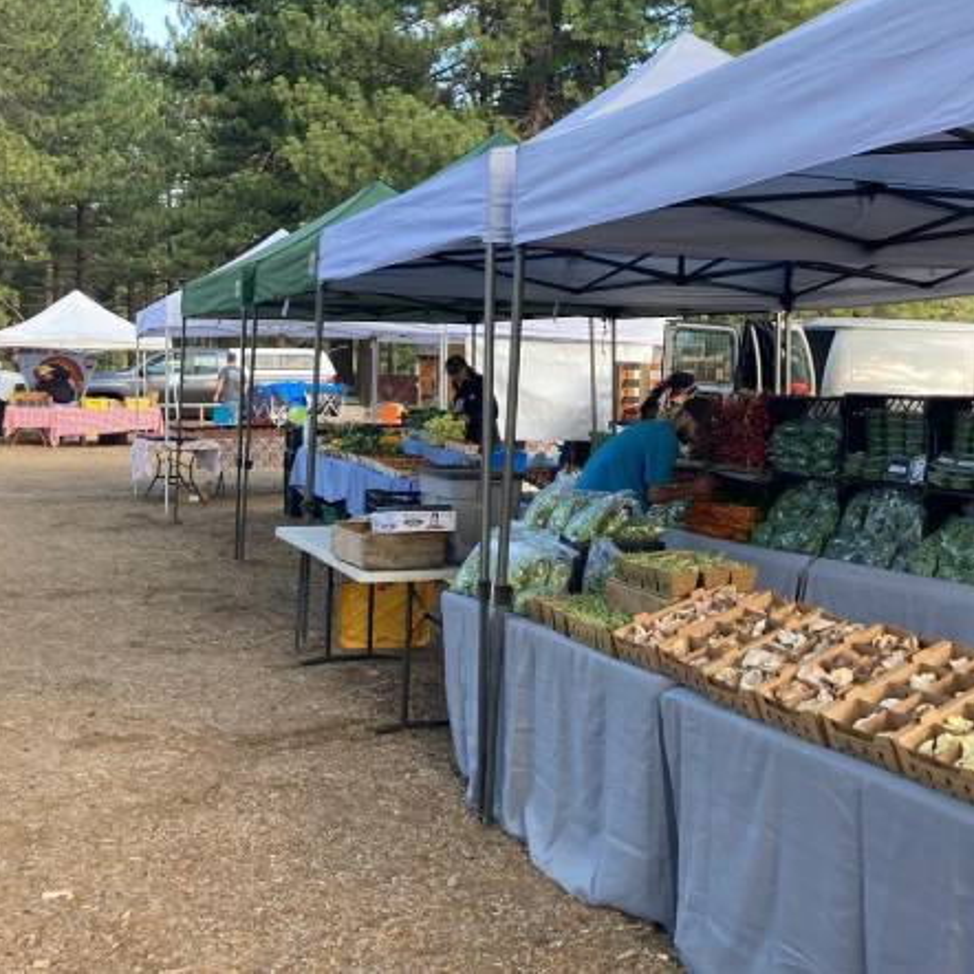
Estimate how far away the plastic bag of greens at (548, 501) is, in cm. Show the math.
Endpoints: (567, 473), (537, 529)
True size ≈ 29.6 cm
Apparent size = √((567 − 537)² + (529 − 473)²) = 64 px
Focal length ≈ 1290 px
Distance from the camera = focal length × true size ÷ apparent size = 1290 × 29.6 ÷ 64 = 596.6 cm
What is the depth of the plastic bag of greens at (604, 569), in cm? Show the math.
Endpoints: (609, 540), (585, 592)
True size ≈ 22.7 cm
Apparent size = √((609 − 585)² + (592 − 540)²) = 57 px
Distance from the camera = focal length × true size ÷ apparent size = 1290 × 22.7 ÷ 57 = 513.7 cm
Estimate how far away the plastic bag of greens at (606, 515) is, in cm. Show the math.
Endpoints: (562, 536), (634, 499)
True size ≈ 34.3 cm
Apparent size = √((634 − 562)² + (536 − 499)²) = 81 px
Distance from the camera = focal length × true size ÷ apparent size = 1290 × 34.3 ÷ 81 = 546.3 cm
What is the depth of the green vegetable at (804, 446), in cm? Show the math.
Endpoints: (767, 446), (841, 446)
True size ≈ 35.6 cm
Apparent size = 841 − 767 = 74 px
Distance from the camera = focal length × true size ÷ apparent size = 1290 × 35.6 ÷ 74 = 620.6 cm
